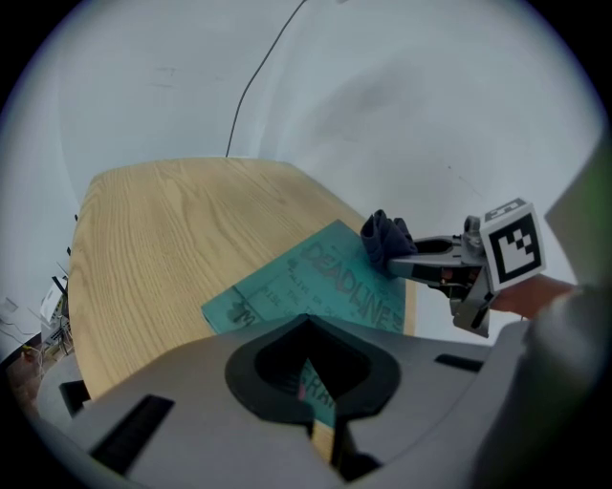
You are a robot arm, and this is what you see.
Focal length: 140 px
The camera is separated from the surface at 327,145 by 446 mm.
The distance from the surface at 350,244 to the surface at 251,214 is 169 mm.
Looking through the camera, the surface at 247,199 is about 252 mm away.
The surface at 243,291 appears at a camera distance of 115 mm.
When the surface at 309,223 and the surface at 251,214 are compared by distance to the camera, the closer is the surface at 251,214.
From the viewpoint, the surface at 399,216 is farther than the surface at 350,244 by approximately 172 mm.
